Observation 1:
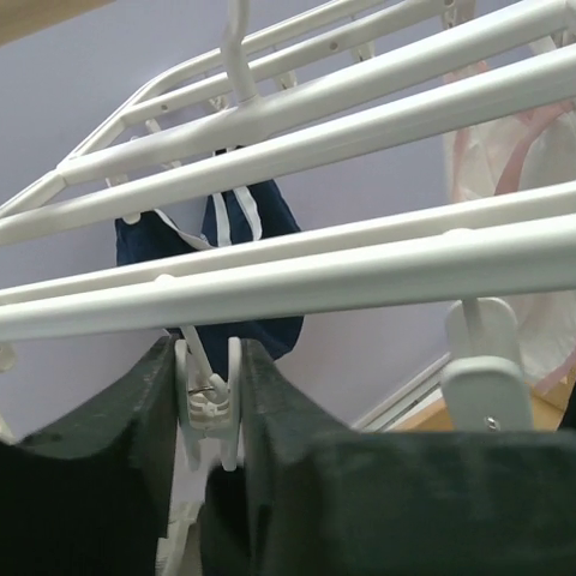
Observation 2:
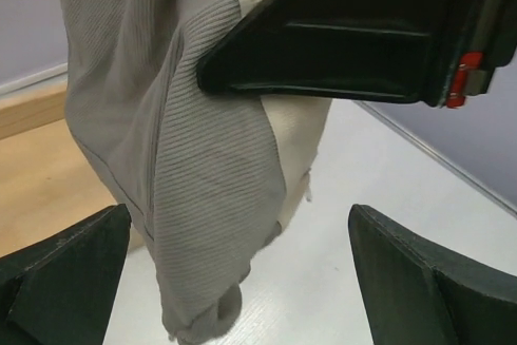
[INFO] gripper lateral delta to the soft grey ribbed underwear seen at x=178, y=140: 21 millimetres to the left
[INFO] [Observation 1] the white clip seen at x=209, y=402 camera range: 134 millimetres
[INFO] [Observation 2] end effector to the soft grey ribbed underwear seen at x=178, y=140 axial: 19 millimetres
